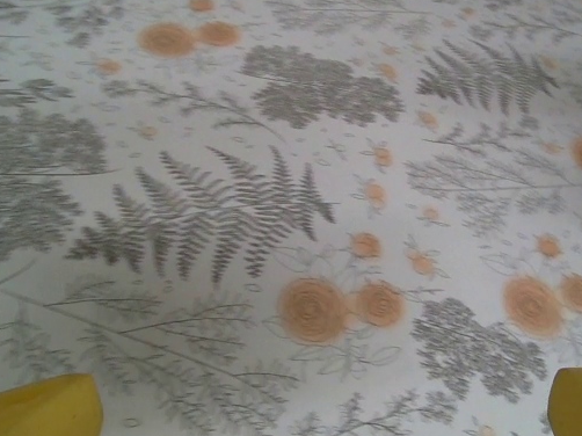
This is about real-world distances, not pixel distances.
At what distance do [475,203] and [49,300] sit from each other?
10.96 inches

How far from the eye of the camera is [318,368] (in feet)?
0.79

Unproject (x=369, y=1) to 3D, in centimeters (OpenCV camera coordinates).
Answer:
(7.6, -20.9, 43.5)

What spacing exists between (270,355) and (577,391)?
177 millimetres

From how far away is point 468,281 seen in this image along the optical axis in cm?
28.6

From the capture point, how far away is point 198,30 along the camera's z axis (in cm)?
36.8

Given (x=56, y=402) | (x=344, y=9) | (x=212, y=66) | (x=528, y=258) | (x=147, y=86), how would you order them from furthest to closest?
(x=344, y=9)
(x=212, y=66)
(x=147, y=86)
(x=528, y=258)
(x=56, y=402)

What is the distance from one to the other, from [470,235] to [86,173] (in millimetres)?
253

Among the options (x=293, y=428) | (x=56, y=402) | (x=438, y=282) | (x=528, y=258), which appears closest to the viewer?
(x=56, y=402)

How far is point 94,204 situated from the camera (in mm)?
272

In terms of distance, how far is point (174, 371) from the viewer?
0.23 m

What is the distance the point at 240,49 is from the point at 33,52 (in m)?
0.15

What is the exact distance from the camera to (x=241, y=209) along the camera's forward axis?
28.7cm

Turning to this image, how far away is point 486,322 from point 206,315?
0.17 m

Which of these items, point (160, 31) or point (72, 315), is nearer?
point (72, 315)

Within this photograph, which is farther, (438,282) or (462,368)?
(438,282)

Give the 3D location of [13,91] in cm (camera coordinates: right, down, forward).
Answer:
(-18.2, -8.3, 30.6)

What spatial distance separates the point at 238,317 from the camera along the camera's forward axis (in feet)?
0.82

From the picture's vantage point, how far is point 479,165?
1.128 feet

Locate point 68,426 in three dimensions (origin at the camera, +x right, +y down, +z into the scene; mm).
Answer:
(-42, 39, 86)

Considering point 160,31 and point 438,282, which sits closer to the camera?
point 438,282

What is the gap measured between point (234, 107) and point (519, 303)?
23.8 centimetres

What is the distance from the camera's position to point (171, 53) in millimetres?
349
